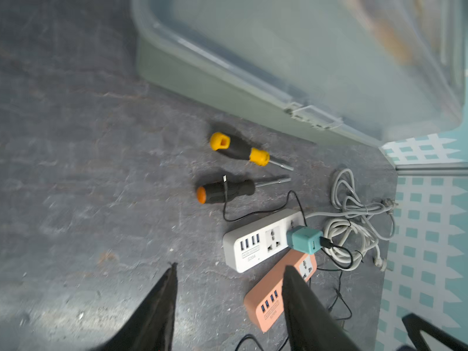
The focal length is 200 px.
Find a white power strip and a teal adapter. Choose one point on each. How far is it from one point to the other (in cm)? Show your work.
White power strip: at (257, 240), depth: about 30.4 cm
Teal adapter: at (304, 237), depth: about 31.2 cm
Difference in the image plane: about 7.6 cm
Depth difference = 31.2 - 30.4 = 0.8 cm
Total distance = sqrt(difference in the image plane^2 + depth difference^2) = sqrt(7.6^2 + 0.8^2) = 7.6 cm
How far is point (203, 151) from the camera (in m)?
0.289
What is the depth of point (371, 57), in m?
0.160
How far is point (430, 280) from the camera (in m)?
0.601
